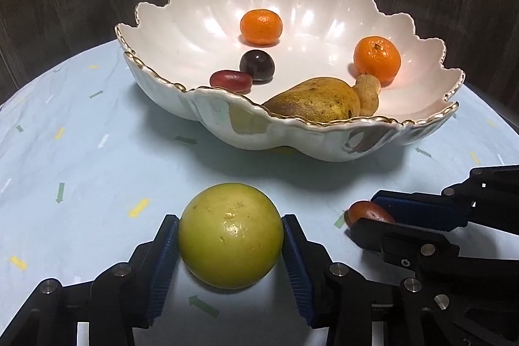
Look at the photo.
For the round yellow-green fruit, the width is 1.7 in.
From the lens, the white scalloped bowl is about 9.4 in away.
